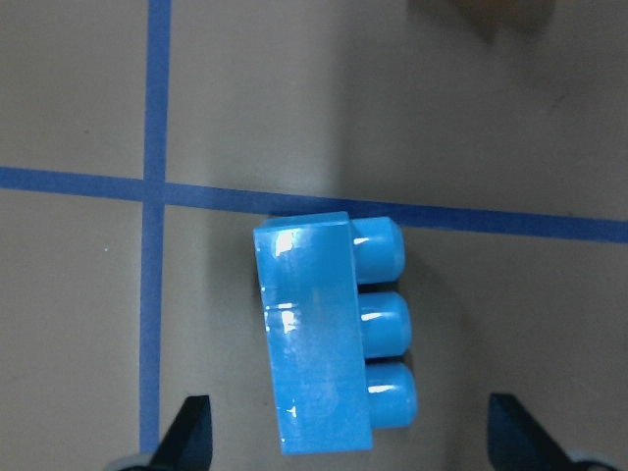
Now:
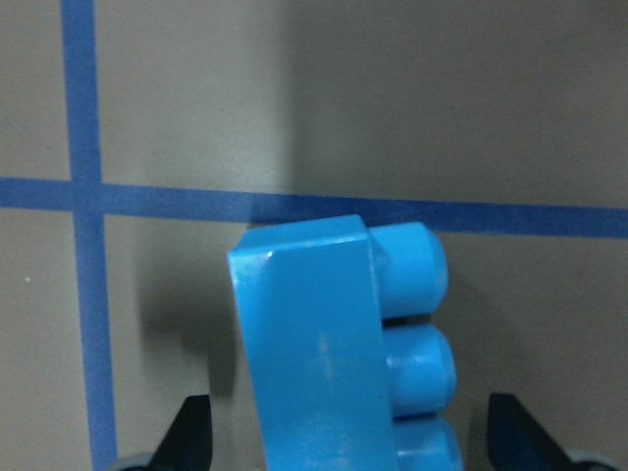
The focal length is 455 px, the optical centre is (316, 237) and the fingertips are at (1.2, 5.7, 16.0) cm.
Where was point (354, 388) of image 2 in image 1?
[337, 331]
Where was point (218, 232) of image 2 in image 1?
[247, 220]
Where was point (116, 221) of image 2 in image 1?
[173, 209]
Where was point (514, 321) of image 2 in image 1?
[460, 295]
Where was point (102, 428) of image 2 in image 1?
[150, 367]
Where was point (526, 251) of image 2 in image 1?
[469, 243]
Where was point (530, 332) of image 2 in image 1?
[472, 304]
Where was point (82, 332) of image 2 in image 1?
[141, 291]
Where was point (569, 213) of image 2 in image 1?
[499, 216]
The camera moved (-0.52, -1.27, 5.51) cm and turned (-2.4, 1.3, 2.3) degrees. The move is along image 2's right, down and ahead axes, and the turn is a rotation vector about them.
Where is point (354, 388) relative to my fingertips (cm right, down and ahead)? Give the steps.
In image 1: (337, 331)
Lens distortion: small
Without the rotation = (337, 331) rotated by (2.4, -1.3, -2.3) degrees = (330, 311)
Disparity in y = 311 - 388 = -77 px
Pixels from centre = 311 - 237 = 74 px
Depth = (focal length × move down - pixels from centre × move ahead) / disparity = (455 × (-1.27) - 74 × 5.51) / (-77) = (-577.85 - 407.74) / (-77) = -985.59 / (-77) = 12.8 cm
Right of the camera = (x - centre x) × depth / focal length = (354 - 316) × 12.8 / 455 = 1.1 cm
Down from the camera = (y - centre y) × depth / focal length = (388 - 237) × 12.8 / 455 = 4.2 cm
Offset = (right, down, depth) - fingertips = (1.1, 4.2, 12.8) - (1.2, 5.7, 16.0) = (-0.1, -1.5, -3.2) cm
Would the fingertips close on that exact spot? no
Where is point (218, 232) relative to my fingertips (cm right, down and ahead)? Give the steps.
In image 1: (247, 220)
Lens distortion: small
Without the rotation = (247, 220) rotated by (2.4, -1.3, -2.3) degrees = (235, 204)
Disparity in y = 204 - 232 = -28 px
Pixels from centre = 204 - 237 = -33 px
Depth = (focal length × move down - pixels from centre × move ahead) / disparity = (455 × (-1.27) - (-33) × 5.51) / (-28) = (-577.85 - (-181.83)) / (-28) = -396.02 / (-28) = 14.1 cm
Right of the camera = (x - centre x) × depth / focal length = (218 - 316) × 14.1 / 455 = -3.0 cm
Down from the camera = (y - centre y) × depth / focal length = (232 - 237) × 14.1 / 455 = -0.2 cm
Offset = (right, down, depth) - fingertips = (-3.0, -0.2, 14.1) - (1.2, 5.7, 16.0) = (-4.2, -5.9, -1.9) cm
Would the fingertips close on that exact spot? no
